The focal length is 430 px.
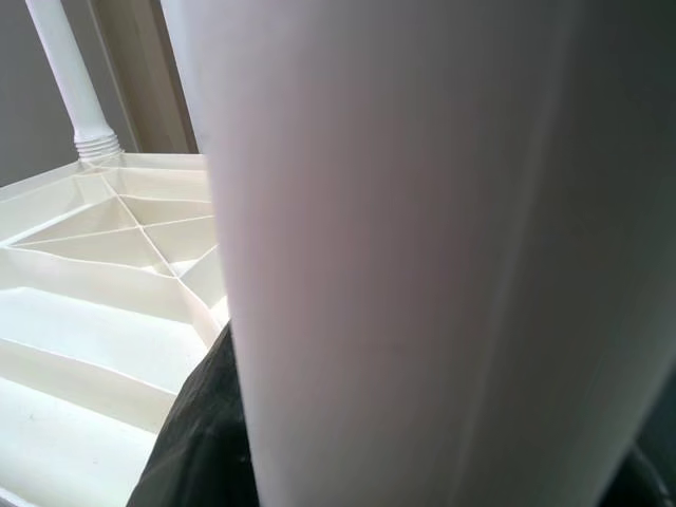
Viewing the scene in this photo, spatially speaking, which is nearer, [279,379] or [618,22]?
[618,22]

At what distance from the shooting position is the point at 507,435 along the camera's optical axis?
0.198ft

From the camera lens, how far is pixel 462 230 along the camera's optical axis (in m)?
0.05

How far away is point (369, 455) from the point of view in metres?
0.06

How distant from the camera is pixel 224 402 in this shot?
0.06 metres

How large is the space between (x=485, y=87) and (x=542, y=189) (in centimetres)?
1.3

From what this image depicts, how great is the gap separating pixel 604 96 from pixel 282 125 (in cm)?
3.4

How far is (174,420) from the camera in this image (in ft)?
0.21

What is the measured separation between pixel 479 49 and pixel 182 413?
0.202ft

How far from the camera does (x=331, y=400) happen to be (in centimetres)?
5.9

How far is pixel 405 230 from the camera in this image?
5.0 centimetres

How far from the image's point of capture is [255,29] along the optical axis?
4.8 centimetres

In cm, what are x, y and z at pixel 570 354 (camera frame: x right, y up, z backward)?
(3.0, -1.4, -5.5)

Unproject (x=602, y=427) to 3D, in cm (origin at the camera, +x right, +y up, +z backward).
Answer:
(3.8, -2.6, -6.1)

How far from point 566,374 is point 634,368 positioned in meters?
0.01

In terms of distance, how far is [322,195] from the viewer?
0.170 ft

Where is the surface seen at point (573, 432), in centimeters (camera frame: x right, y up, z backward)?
(3.4, -2.7, -6.1)

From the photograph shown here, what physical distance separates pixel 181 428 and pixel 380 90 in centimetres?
5.3

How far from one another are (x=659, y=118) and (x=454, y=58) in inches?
0.85
